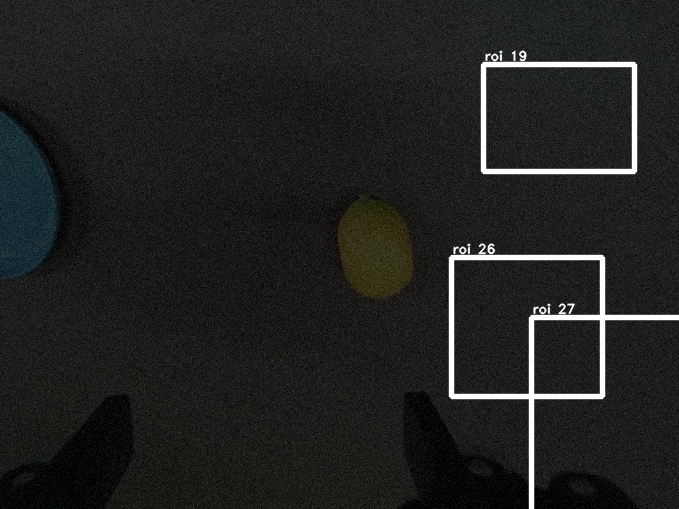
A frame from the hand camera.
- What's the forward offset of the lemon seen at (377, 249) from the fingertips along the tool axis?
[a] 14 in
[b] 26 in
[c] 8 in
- [c] 8 in
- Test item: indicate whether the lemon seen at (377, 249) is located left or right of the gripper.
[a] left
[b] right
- [b] right
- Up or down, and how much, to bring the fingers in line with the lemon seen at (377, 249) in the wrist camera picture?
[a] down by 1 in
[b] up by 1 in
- [b] up by 1 in
